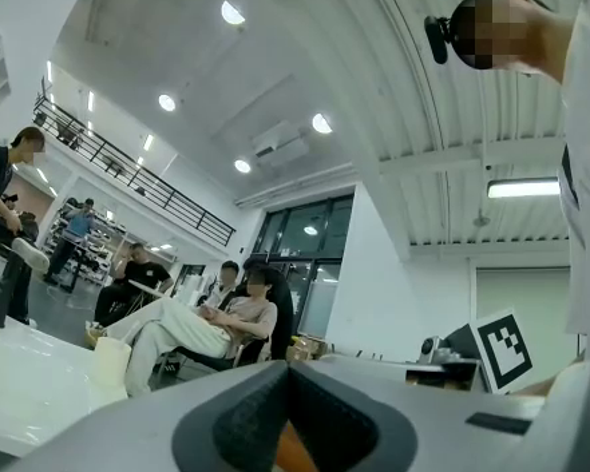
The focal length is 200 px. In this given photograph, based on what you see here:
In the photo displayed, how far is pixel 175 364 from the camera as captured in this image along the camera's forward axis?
4.643ft

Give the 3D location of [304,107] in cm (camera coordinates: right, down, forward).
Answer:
(24.6, -317.4, 461.1)

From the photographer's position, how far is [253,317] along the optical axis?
1.27 meters

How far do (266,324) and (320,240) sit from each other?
13.223 ft

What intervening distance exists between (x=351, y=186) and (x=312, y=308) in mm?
3169

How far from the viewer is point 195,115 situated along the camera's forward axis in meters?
5.36

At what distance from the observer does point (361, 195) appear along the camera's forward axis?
15.403ft

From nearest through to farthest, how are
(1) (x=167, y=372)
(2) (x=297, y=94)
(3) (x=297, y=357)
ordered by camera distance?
1. (1) (x=167, y=372)
2. (3) (x=297, y=357)
3. (2) (x=297, y=94)

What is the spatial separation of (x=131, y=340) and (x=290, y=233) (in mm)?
5210

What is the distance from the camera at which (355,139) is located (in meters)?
1.67

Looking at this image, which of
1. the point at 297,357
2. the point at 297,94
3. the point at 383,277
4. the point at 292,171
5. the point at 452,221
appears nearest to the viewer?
the point at 452,221

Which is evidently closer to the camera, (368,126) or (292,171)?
(368,126)

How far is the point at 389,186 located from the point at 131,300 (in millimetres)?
2950

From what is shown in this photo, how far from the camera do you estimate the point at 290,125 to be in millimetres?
4824

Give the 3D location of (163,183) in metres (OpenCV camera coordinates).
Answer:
(-4.014, -1.695, 5.529)

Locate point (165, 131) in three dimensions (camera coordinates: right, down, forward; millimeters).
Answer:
(-3981, -3360, 5348)

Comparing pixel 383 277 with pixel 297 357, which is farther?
pixel 383 277

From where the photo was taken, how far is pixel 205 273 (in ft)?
21.52

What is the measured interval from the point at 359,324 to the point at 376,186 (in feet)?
7.58

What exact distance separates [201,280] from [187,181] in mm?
3395

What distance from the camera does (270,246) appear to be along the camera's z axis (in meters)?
6.04

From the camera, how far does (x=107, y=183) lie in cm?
413.5

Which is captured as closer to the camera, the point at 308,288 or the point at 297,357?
the point at 297,357
